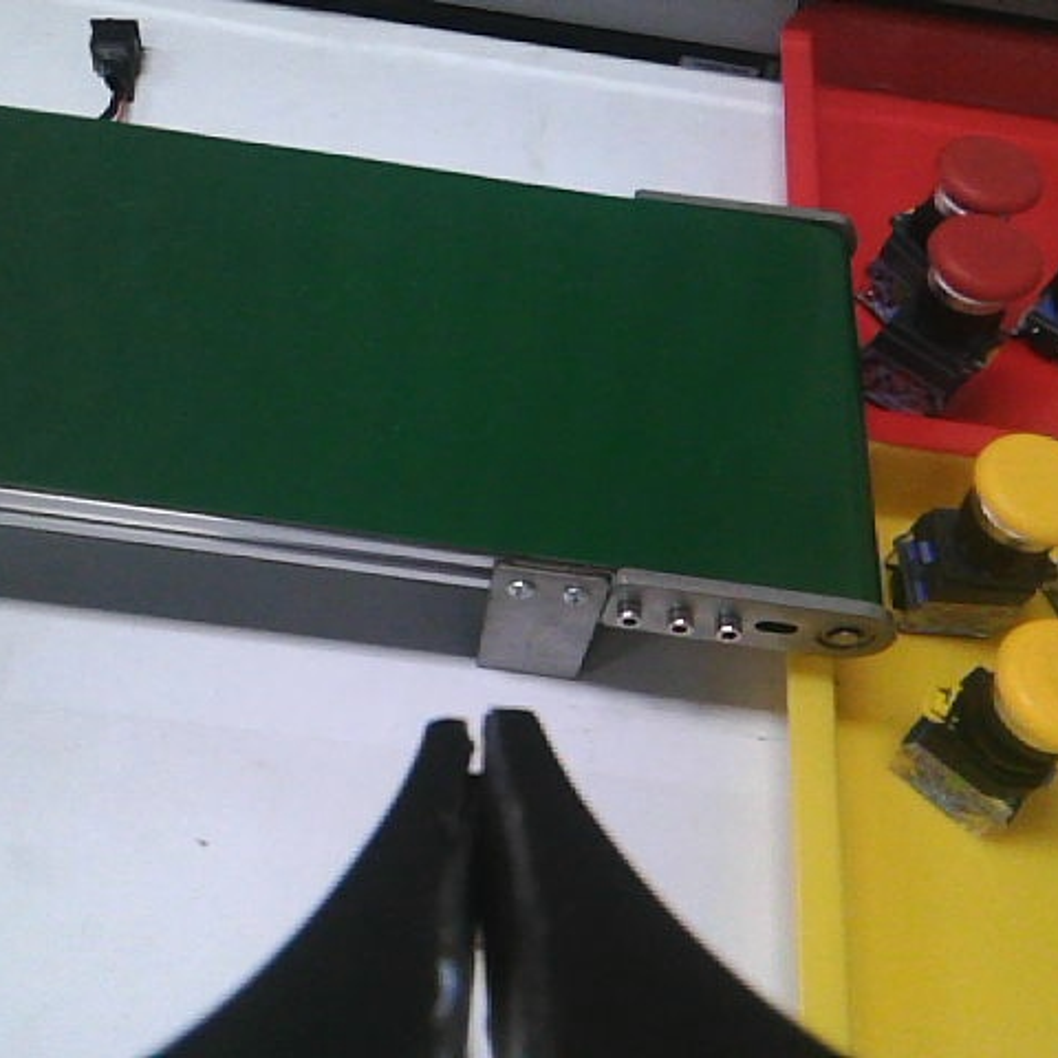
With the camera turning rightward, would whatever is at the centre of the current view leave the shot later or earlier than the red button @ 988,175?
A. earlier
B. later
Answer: A
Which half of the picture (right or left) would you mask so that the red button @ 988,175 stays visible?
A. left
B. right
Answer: A
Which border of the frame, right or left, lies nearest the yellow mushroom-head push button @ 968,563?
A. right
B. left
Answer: A
